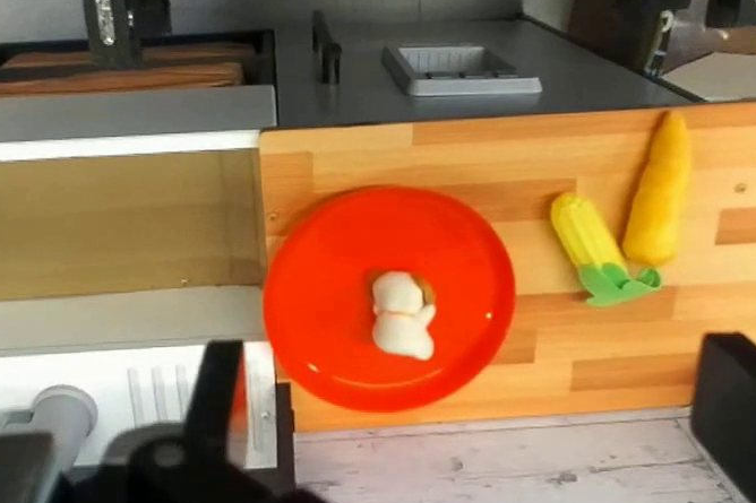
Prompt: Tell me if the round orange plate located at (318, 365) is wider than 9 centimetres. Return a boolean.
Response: true

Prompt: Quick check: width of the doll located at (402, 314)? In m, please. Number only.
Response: 0.041

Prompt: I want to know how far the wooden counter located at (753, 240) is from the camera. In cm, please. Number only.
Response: 61.5

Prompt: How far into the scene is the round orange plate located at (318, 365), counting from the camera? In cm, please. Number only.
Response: 64.0

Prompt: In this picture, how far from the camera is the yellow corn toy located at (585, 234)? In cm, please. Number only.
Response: 57.4

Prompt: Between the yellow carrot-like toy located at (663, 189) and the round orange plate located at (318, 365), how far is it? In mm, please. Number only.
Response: 279

